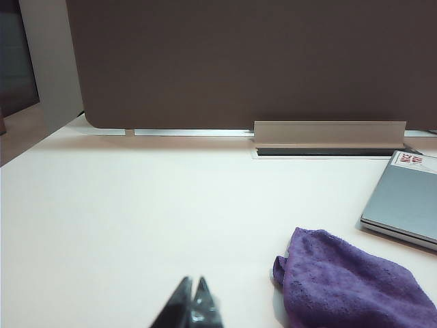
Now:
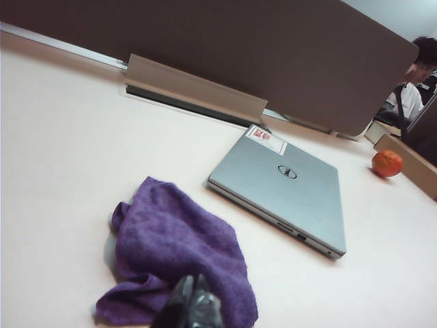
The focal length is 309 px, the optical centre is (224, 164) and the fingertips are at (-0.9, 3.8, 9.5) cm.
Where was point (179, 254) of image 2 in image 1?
[352, 304]
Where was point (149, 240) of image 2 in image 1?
[315, 291]
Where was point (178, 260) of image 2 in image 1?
[352, 311]
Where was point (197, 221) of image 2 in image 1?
[362, 266]
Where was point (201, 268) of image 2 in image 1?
[381, 318]
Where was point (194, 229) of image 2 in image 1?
[361, 276]
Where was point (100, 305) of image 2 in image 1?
out of view
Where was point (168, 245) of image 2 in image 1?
[337, 295]
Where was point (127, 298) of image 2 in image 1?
out of view
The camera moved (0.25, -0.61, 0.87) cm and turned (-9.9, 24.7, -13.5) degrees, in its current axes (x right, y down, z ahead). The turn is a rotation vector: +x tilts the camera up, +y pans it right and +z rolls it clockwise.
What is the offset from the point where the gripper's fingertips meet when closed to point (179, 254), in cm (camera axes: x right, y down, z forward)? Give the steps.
In image 1: (352, 304)
Lens distortion: small
Without the rotation = (352, 304) rotated by (9.9, -24.7, 13.5) degrees = (184, 246)
Shift in y = 246 − 254 = -8 px, too small to triangulate
Estimated depth ≈ 28.3 cm
Right of the camera = (x − centre x) × depth / focal length = (179 − 224) × 28.3 / 309 = -4.1 cm
Down from the camera = (y − centre y) × depth / focal length = (254 − 164) × 28.3 / 309 = 8.2 cm
Offset = (right, down, depth) − fingertips = (-4.1, 8.2, 28.3) − (-0.9, 3.8, 9.5) = (-3.2, 4.4, 18.8) cm
Is that point where the fingertips would close? no
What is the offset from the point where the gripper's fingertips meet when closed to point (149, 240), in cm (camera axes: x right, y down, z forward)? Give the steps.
In image 1: (315, 291)
Lens distortion: small
Without the rotation = (315, 291) rotated by (9.9, -24.7, 13.5) degrees = (155, 232)
Shift in y = 232 − 240 = -8 px, too small to triangulate
Estimated depth ≈ 29.1 cm
Right of the camera = (x − centre x) × depth / focal length = (149 − 224) × 29.1 / 309 = -7.1 cm
Down from the camera = (y − centre y) × depth / focal length = (240 − 164) × 29.1 / 309 = 7.2 cm
Offset = (right, down, depth) − fingertips = (-7.1, 7.2, 29.1) − (-0.9, 3.8, 9.5) = (-6.2, 3.4, 19.6) cm
Is that point where the fingertips would close? no
